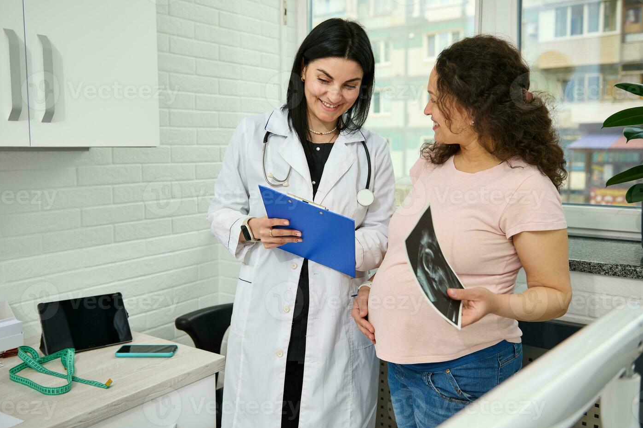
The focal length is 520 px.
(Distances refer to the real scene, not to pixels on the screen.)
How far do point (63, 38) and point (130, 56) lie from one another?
0.78ft

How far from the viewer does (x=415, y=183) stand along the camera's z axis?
1415mm

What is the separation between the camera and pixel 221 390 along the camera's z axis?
7.22ft

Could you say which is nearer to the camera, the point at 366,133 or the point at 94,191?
the point at 366,133

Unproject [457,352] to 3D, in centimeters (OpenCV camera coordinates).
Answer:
(30, 31, 118)

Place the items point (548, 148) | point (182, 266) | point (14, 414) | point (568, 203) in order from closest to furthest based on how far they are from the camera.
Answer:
1. point (548, 148)
2. point (14, 414)
3. point (568, 203)
4. point (182, 266)

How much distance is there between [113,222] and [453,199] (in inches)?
60.6

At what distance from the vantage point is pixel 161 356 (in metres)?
1.81

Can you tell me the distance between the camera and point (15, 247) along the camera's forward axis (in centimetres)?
187

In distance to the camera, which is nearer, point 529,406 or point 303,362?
point 529,406

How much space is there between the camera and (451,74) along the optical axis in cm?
120

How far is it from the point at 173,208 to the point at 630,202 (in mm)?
1837

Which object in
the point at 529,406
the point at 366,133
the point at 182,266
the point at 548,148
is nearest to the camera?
the point at 529,406

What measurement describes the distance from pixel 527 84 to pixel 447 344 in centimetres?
62

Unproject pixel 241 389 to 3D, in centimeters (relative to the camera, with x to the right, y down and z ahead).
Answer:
(-25, 54, 161)

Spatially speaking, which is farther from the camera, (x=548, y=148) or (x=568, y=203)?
(x=568, y=203)

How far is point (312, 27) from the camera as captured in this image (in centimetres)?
289

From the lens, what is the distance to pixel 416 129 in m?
2.50

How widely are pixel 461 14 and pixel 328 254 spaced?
143cm

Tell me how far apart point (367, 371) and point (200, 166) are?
1.39 m

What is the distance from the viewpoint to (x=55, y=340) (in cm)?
178

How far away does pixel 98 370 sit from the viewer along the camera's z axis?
1674 millimetres

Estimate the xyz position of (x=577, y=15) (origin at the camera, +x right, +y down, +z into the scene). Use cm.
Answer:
(97, -75, 199)
